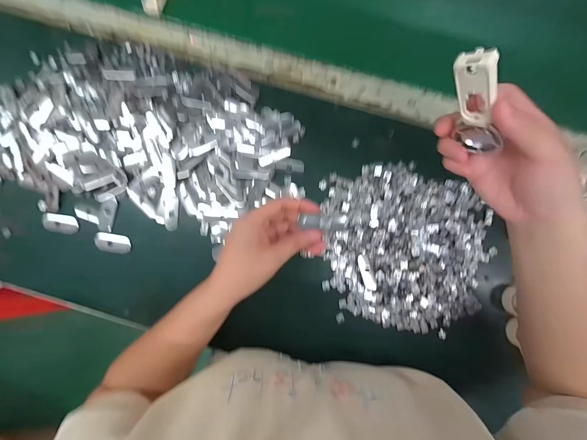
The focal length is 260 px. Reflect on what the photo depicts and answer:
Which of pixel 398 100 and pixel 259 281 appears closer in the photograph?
pixel 259 281

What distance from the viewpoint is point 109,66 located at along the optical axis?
0.399 metres

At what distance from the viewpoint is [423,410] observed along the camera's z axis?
24.5cm

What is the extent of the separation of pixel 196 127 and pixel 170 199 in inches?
4.46

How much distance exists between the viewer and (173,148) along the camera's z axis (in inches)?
15.25

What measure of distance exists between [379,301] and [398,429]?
164 mm

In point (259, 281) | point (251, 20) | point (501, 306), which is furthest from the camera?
point (251, 20)

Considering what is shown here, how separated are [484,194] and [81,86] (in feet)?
1.758

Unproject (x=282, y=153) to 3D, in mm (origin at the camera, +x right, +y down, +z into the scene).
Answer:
(-17, -98, 392)

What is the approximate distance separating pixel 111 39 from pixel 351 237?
0.475m

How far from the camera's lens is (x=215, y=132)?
38.8 cm

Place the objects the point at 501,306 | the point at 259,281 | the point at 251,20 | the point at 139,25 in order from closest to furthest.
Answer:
1. the point at 259,281
2. the point at 501,306
3. the point at 139,25
4. the point at 251,20

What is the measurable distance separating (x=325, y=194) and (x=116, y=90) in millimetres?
339

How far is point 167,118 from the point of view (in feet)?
1.274

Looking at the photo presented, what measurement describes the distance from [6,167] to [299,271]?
460 millimetres

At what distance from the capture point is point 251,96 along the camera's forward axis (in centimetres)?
39.8

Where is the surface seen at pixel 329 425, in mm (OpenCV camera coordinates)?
(31, 176, 226)

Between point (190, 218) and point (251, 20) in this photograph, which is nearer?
point (190, 218)

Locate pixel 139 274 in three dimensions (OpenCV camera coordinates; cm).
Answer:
(-22.6, 8.0, 38.8)

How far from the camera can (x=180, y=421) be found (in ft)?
0.712

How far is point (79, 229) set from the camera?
38.9cm

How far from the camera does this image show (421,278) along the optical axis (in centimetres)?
37.0
